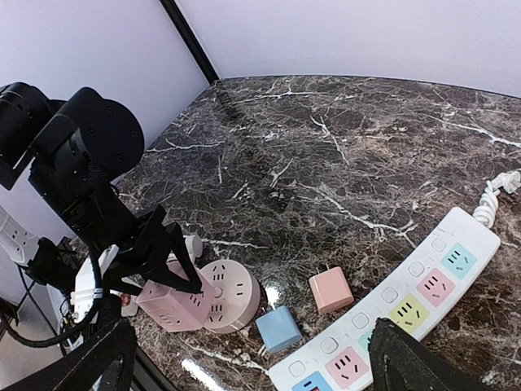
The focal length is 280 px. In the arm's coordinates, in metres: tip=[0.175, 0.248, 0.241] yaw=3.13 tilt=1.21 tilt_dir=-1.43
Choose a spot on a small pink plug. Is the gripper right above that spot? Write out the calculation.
Small pink plug: pixel (330, 287)
Going straight down, the gripper lands at: (331, 374)
Error right in the picture ≈ 0.010 m
Error up in the picture ≈ 0.100 m
Picture right, in the arm's axes = (cos(yaw), sin(yaw)) = (cos(3.13), sin(3.13)) = (-1.000, 0.012)
Picture up, in the arm's axes = (-sin(yaw), cos(yaw)) = (-0.012, -1.000)
Move = error right · picture right + error up · picture up = 0.010 · (-1.000, 0.012) + 0.100 · (-0.012, -1.000) = (-0.011, -0.100) m
New position = tip + move = (0.175, 0.248) + (-0.011, -0.100) = (0.164, 0.148) m
Distance to move = √((-0.011)² + (-0.100)²) = 0.101 m
Lined up (within 0.02 m)? 0.101 ≥ 0.02, so no
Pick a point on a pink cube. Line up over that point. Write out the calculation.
Pink cube: pixel (180, 311)
Going straight down, the gripper lands at: (331, 374)
Error right in the picture ≈ -0.137 m
Error up in the picture ≈ 0.066 m
Picture right, in the arm's axes = (cos(yaw), sin(yaw)) = (cos(3.13), sin(3.13)) = (-1.000, 0.012)
Picture up, in the arm's axes = (-sin(yaw), cos(yaw)) = (-0.012, -1.000)
Move = error right · picture right + error up · picture up = -0.137 · (-1.000, 0.012) + 0.066 · (-0.012, -1.000) = (0.136, -0.068) m
New position = tip + move = (0.175, 0.248) + (0.136, -0.068) = (0.311, 0.180) m
Distance to move = √(0.136² + (-0.068)²) = 0.152 m
Already lined up (within 0.02 m)? 0.152 ≥ 0.02, so no
